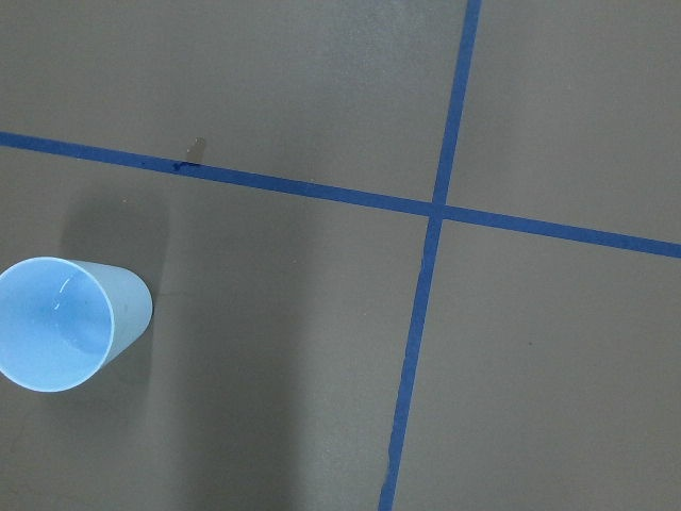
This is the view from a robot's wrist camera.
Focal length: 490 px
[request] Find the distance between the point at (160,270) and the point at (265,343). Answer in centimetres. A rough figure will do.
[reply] approx. 9 centimeters
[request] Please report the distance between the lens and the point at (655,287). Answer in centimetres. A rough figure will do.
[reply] approx. 36 centimeters
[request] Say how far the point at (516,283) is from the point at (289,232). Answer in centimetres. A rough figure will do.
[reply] approx. 17 centimeters
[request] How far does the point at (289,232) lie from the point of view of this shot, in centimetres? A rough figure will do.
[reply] approx. 36 centimeters
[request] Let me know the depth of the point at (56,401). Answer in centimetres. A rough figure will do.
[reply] approx. 36 centimeters
